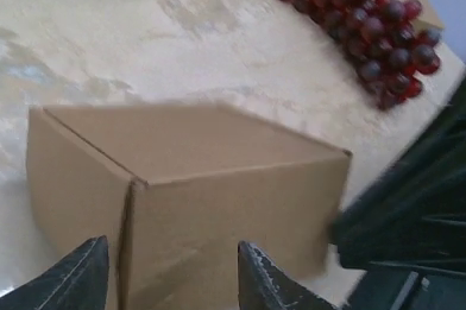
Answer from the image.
What advance is still needed to bring the fingertips level with the box at <190, 201>? I need it in cm. No need to be exact. Tell me briefly.
About 2 cm along the axis.
